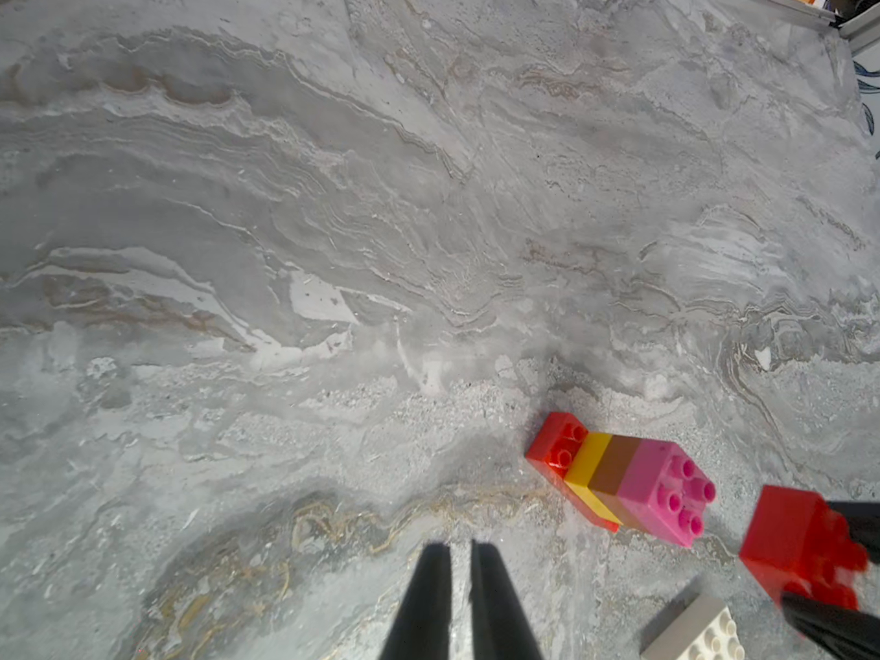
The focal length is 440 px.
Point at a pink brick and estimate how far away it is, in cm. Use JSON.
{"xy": [665, 494], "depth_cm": 19.4}
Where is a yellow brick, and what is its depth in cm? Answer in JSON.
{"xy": [596, 443], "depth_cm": 23.6}
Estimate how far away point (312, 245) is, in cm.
21.4
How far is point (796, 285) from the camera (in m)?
0.398
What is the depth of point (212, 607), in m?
0.178
